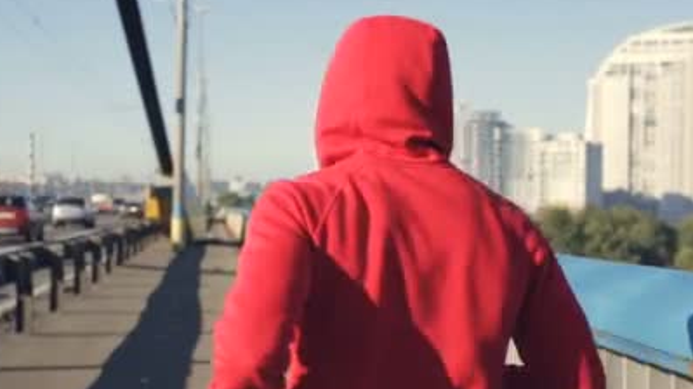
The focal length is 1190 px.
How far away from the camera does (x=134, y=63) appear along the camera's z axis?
56.8 meters

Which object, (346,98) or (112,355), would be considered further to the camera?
(112,355)

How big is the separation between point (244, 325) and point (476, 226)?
50 cm

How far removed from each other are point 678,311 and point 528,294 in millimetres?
1026

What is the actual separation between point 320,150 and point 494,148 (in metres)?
11.8

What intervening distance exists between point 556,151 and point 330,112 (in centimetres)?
6641

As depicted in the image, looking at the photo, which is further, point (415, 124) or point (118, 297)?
point (118, 297)

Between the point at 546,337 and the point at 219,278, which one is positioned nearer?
the point at 546,337

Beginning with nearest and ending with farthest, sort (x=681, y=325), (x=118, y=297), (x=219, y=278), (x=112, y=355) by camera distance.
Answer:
(x=681, y=325)
(x=112, y=355)
(x=118, y=297)
(x=219, y=278)

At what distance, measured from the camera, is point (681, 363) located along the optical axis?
3.22m

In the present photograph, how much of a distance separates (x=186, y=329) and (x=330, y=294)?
11.2m

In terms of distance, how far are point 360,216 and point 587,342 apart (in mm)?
605

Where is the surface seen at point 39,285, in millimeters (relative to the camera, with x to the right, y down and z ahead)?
(-5076, 1504, 19382)

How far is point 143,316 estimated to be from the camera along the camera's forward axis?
14362 mm

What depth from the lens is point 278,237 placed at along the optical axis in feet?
7.02

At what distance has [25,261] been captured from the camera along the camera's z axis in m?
12.3

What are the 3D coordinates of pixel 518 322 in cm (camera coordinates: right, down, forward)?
(35, 26, 246)

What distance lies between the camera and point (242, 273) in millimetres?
2181

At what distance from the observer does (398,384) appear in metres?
2.21

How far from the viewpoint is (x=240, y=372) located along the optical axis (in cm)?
213

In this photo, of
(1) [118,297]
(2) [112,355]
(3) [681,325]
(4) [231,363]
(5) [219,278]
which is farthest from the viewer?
(5) [219,278]

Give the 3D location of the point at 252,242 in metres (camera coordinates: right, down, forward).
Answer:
(-0.17, 0.09, 2.18)

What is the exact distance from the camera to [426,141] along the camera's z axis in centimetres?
239
